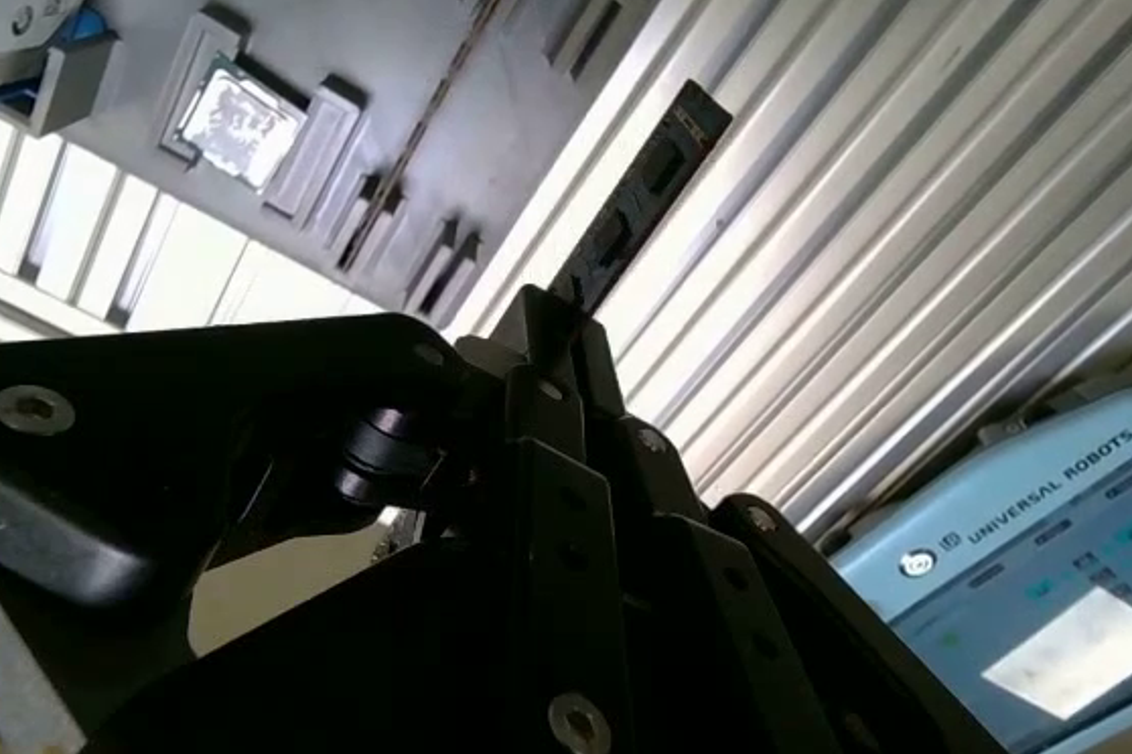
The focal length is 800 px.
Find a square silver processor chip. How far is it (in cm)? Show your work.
Position in the image: (240, 124)
Edge pixels: (195, 95), (284, 155)
Apparent size = sqrt((284 - 195)**2 + (155 - 95)**2) = 107 px
Actual size ~ 3.7 cm
Depth = focal length * actual size / apparent size = 800 * 3.7 / 107 = 27.7 cm
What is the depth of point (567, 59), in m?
0.282
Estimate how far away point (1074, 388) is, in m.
0.357
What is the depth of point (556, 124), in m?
0.305
